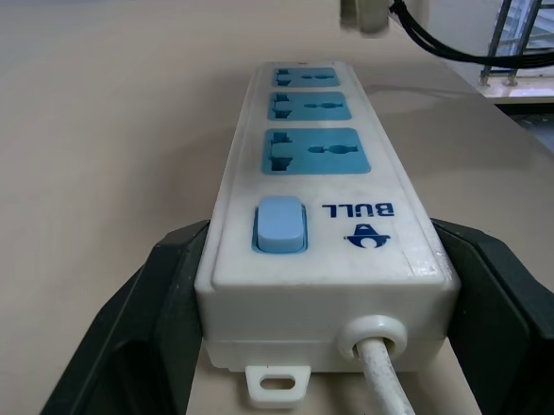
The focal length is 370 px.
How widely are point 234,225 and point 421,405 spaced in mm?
66

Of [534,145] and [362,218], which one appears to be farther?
[534,145]

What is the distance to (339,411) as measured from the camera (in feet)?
0.311

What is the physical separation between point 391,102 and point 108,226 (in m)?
0.190

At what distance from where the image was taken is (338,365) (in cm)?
9.2

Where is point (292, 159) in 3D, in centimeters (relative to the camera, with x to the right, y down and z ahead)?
(0.5, -1.6, 12.5)

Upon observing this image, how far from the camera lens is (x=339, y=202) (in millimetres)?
102

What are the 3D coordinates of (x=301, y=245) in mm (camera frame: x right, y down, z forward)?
(6, 9, 88)

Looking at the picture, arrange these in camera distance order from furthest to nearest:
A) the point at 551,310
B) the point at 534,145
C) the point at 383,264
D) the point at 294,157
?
the point at 534,145 > the point at 294,157 > the point at 383,264 > the point at 551,310

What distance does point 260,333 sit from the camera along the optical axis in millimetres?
87

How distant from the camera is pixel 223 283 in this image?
0.079 meters

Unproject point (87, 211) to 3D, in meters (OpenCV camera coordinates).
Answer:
(-0.080, 0.002, 0.157)

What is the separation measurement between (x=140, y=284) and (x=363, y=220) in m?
0.055

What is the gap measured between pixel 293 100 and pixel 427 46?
0.515 feet

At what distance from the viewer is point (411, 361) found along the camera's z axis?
0.092 m

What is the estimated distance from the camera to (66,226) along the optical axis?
150mm

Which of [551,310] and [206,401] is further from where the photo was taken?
[206,401]

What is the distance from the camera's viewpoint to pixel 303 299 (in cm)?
8.2

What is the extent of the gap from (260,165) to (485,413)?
3.43 inches

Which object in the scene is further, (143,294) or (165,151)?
(165,151)

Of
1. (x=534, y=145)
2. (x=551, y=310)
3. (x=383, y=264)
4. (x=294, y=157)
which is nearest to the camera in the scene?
(x=551, y=310)

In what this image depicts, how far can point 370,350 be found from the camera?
0.082 m
